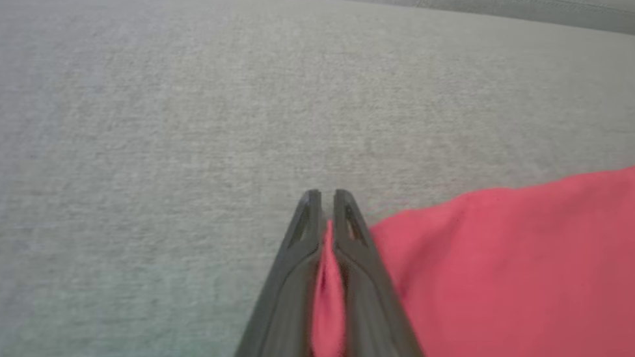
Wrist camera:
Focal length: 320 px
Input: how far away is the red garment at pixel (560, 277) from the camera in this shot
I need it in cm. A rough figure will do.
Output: 10 cm or so.
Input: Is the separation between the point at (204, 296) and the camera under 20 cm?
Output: Yes.
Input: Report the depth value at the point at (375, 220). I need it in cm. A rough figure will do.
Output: Approximately 11 cm.
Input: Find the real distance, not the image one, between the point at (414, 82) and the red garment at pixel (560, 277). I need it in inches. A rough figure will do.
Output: ~4 in
